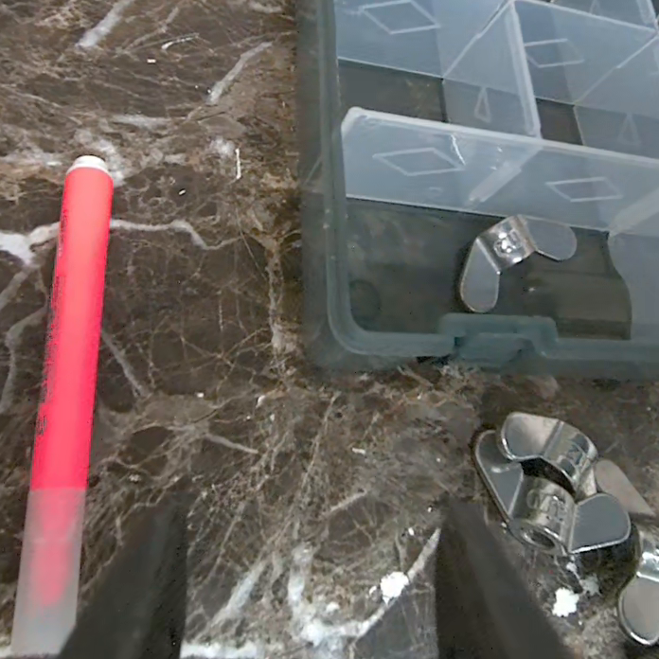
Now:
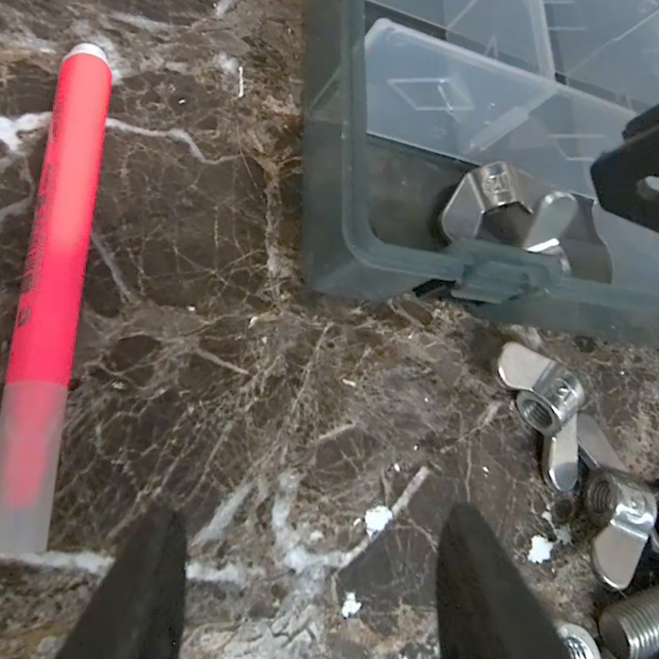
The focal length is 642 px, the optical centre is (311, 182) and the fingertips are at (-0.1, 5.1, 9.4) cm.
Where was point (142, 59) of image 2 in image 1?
[142, 156]
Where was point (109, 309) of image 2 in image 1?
[122, 404]
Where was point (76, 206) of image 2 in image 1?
[83, 316]
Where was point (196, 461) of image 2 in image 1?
[211, 544]
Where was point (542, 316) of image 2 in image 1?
[552, 368]
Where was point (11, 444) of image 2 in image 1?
[37, 548]
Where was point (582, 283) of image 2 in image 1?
[582, 341]
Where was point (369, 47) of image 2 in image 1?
[346, 133]
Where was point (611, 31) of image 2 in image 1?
[610, 61]
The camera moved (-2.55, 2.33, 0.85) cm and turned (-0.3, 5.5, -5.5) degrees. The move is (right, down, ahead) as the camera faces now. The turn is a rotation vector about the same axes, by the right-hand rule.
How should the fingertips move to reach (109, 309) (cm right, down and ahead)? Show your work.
In image 1: (122, 404)
Lens distortion: small
Corrected for the turn = (122, 404) rotated by (0.3, -5.5, 5.5) degrees = (32, 385)
Shift in x = 32 - 109 = -77 px
Pixels from centre = 32 - 311 = -279 px
Depth = (focal length * move right - pixels from centre * move ahead) / shift = (642 * (-2.55) - (-279) * 0.85) / (-77) = (-1637.1 - (-237.15)) / (-77) = -1399.95 / (-77) = 18.2 cm
Right of the camera ≈ -5.7 cm
Down from the camera ≈ 3.4 cm
From the fingertips = (right, down, depth) - fingertips = (-5.7, 3.4, 18.2) - (-0.1, 5.1, 9.4) = (-5.6, -1.7, 8.8) cm
Would the fingertips close on that exact spot? no
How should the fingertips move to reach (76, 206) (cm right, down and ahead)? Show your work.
In image 1: (83, 316)
Lens distortion: small, but non-square pixels can throw off triangulation
Depth by eye ≈ 18.1 cm
Right of the camera = (x - centre x) * depth / focal length = (76 - 311) * 18.1 / 642 = -6.6 cm
Down from the camera = (y - centre y) * depth / focal length = (206 - 182) * 18.1 / 642 = 0.7 cm
From the fingertips = (right, down, depth) - fingertips = (-6.6, 0.7, 18.1) - (-0.1, 5.1, 9.4) = (-6.5, -4.4, 8.7) cm
Would the fingertips close on that exact spot? no
